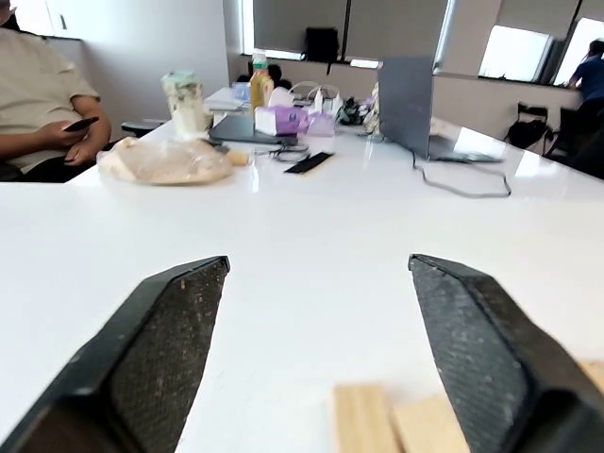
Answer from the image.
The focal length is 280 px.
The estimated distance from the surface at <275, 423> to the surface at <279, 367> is 3.9 centimeters.
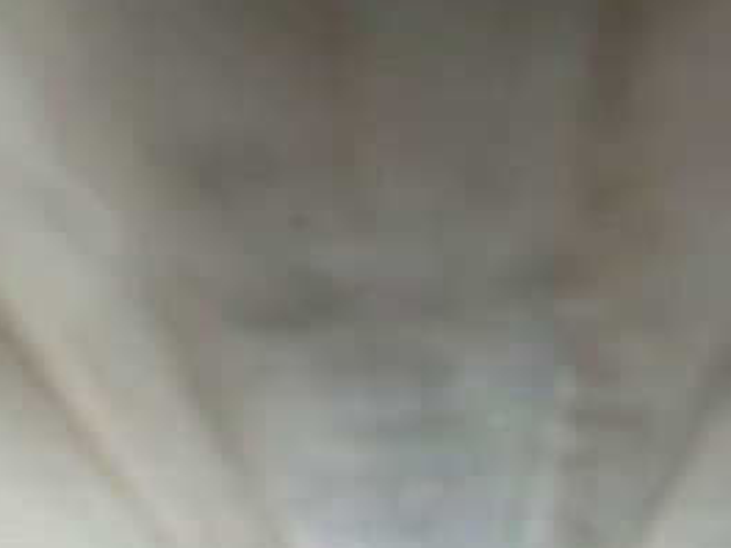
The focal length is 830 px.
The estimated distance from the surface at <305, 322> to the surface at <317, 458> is 1.0 centimeters.
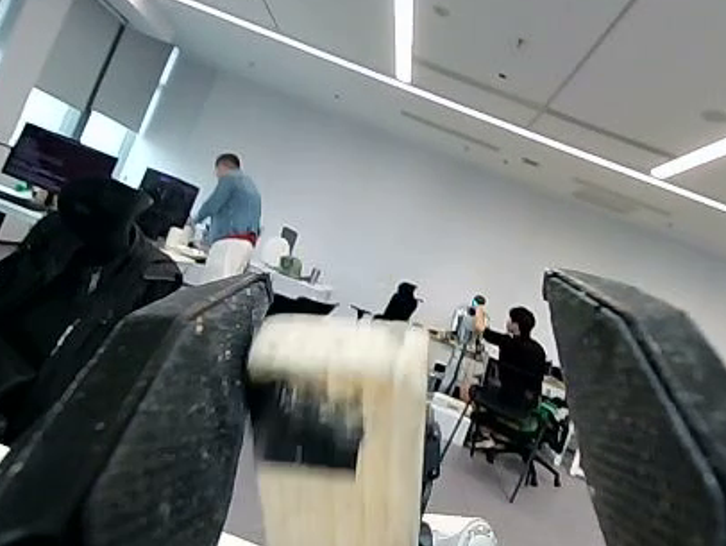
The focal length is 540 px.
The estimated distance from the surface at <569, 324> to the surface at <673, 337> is 2.4 centimeters.
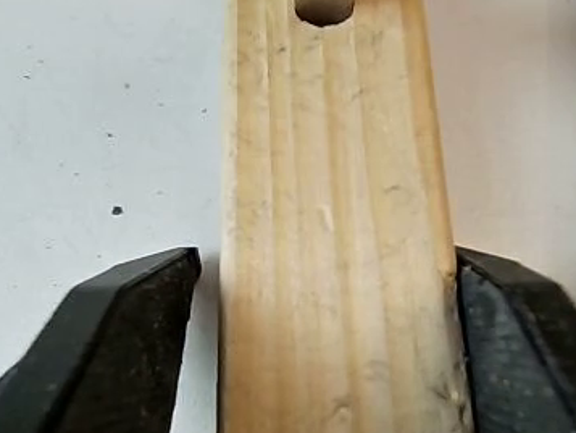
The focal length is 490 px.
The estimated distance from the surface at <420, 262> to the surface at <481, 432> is 2.8 centimeters.
